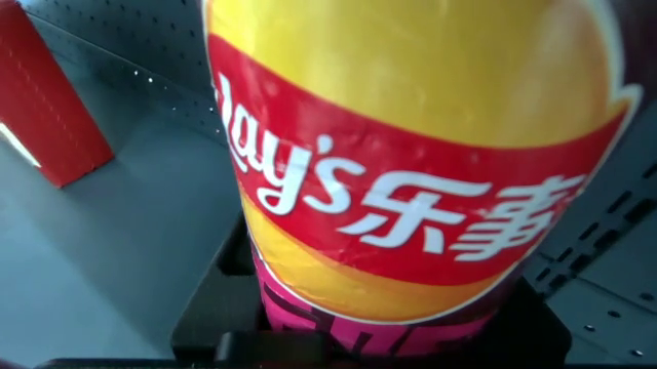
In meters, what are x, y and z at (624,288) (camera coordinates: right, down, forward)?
(0.157, 0.055, 0.175)

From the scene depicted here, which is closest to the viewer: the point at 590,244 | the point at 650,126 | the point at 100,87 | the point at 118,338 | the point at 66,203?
the point at 650,126

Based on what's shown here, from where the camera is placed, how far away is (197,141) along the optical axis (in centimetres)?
38.0

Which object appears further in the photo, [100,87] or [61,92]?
[100,87]

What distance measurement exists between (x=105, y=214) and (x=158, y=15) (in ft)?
0.620

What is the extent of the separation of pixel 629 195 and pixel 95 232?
15.00 inches

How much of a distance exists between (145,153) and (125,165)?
0.92 inches

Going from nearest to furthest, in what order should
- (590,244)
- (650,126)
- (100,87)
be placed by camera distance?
1. (650,126)
2. (590,244)
3. (100,87)

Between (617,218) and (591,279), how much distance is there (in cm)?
4.7

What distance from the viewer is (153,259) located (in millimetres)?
285

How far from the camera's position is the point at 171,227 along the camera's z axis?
30.8 centimetres

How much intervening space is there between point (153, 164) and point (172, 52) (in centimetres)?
12.2

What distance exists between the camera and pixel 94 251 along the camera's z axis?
0.953 feet

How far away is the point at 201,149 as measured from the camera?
0.374 m

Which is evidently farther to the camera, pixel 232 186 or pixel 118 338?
pixel 232 186

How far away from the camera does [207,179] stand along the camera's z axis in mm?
347

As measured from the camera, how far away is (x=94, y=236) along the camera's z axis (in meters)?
0.302

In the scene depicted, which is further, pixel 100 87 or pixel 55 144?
pixel 100 87

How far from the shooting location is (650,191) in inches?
5.53

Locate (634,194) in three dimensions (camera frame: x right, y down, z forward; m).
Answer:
(0.134, 0.004, 0.144)

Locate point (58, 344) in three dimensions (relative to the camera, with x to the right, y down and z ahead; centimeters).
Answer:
(-19.1, 11.4, 23.7)

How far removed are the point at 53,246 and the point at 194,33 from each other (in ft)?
0.737

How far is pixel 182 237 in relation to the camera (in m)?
0.300
